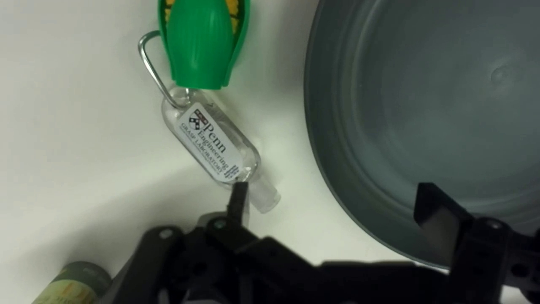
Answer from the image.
What's the range from the camera to the spot at pixel column 352, row 222 (cm)?
Answer: 24 centimetres.
From the camera, how far is the spot at pixel column 352, row 58 (cm)?
Answer: 19 centimetres.
How far does the spot at pixel column 352, row 222 sit from the spot at pixel column 315, row 124 (cm)?
Answer: 9 centimetres.
How far back from the lens is the spot at pixel column 439, row 25 (cm)?
Answer: 19 centimetres.
Determine the distance from the spot at pixel column 439, row 25 to the spot at pixel column 448, row 53. Answer in cm.
Answer: 2 centimetres.
What distance is the spot at pixel column 406, row 177 from the camera at (cm)?
Answer: 22 centimetres.
I need the actual distance from the spot at pixel column 376, row 231 to the spot at pixel column 352, row 58, not the on-screen one. Answer in cm.
Answer: 11 centimetres.
What's the z-distance of the spot at pixel column 448, row 53 from the camera (cm)?
Answer: 19 centimetres.
